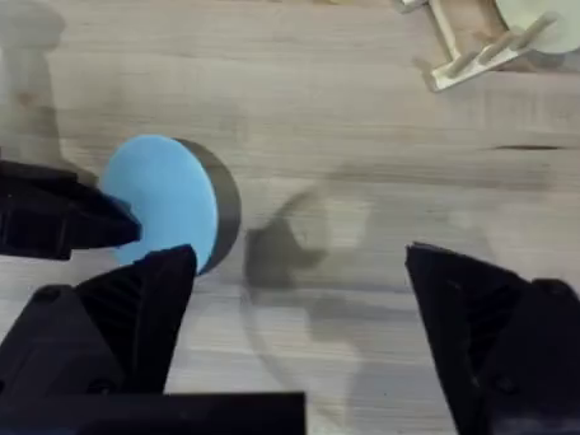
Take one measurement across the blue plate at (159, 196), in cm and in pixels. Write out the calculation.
Actual span ≈ 8.6 cm
Opposite edges: (111, 196), (216, 207)
Span in pixels = √((216 − 111)² + (207 − 196)²) = 106 px
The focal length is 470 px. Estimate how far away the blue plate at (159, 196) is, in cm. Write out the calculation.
Distance from the camera = focal length × actual span / span in pixels = 470 × 8.6 / 106 = 38.1 cm
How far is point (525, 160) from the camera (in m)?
0.37
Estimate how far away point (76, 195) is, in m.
0.35
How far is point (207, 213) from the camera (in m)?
0.36
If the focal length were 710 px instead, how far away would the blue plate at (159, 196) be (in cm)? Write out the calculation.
Distance from the camera = focal length × actual span / span in pixels = 710 × 8.6 / 106 = 57.6 cm
